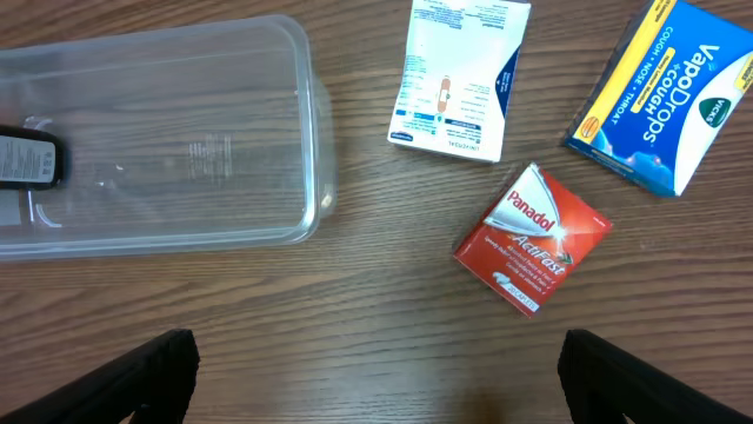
Say which of the white packet seen at <464, 31> and the container seen at <184, 110> is closer to the gripper's fingertips.
Answer:
The white packet sits closer.
